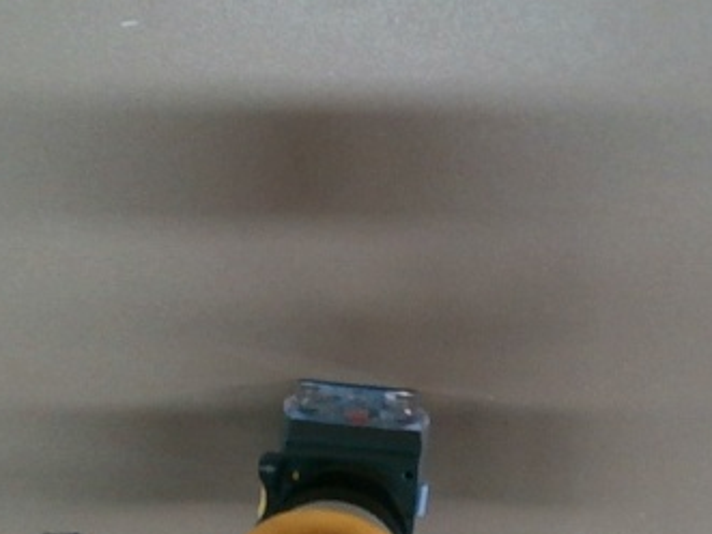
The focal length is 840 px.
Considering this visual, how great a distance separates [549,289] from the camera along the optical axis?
8.57 inches

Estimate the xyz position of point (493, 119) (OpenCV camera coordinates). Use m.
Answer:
(0.034, -0.037, 0.206)

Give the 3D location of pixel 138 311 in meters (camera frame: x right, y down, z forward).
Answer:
(-0.057, 0.011, 0.221)

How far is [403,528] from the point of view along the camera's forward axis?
0.596 feet

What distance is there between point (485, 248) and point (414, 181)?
0.084ft

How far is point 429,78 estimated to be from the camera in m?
0.20

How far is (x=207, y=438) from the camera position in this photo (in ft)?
0.75

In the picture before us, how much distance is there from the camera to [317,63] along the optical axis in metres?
0.20

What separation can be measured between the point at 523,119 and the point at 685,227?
0.05 m

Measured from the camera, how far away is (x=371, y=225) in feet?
0.70

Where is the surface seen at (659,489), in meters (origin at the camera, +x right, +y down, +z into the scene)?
(0.086, 0.063, 0.233)

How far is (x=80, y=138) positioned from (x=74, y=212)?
1.9 centimetres

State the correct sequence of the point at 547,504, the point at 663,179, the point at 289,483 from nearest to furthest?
the point at 289,483 → the point at 663,179 → the point at 547,504

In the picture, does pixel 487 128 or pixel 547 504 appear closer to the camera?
pixel 487 128

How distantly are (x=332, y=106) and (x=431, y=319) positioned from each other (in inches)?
2.40

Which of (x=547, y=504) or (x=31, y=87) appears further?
(x=547, y=504)

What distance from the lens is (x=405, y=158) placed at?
20.9cm

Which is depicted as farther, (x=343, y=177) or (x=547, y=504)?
(x=547, y=504)

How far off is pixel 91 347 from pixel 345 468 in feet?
0.27

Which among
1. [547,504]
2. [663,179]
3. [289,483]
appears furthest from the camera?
[547,504]

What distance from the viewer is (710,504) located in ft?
0.77

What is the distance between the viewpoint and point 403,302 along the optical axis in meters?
0.22

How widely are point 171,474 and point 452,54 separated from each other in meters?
0.14
